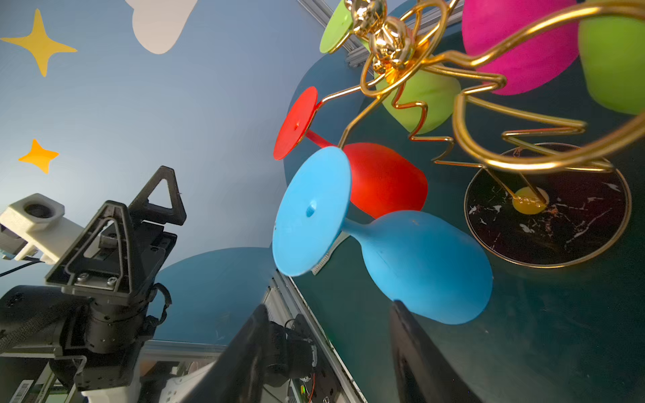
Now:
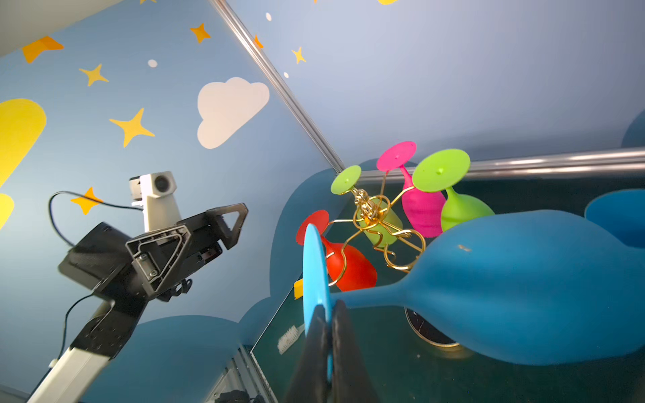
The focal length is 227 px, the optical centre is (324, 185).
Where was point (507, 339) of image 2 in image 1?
moved
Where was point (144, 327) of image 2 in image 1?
[174, 270]
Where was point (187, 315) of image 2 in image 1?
[213, 252]
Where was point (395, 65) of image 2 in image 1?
out of view
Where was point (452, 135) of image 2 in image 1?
out of view
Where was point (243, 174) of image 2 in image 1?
[220, 82]
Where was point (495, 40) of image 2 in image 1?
out of view
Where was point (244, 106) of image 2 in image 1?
out of view
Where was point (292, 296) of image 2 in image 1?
hidden
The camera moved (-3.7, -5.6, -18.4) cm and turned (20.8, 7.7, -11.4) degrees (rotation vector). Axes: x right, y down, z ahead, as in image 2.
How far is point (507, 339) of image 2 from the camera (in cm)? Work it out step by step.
Same point in image 1: it moved, so can't triangulate
Depth by eye ≈ 10.0 cm
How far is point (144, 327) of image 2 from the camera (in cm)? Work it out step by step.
Same point in image 1: (174, 270)
Lens distortion: small, but non-square pixels can throw off triangulation
Depth by eye ≈ 65.3 cm
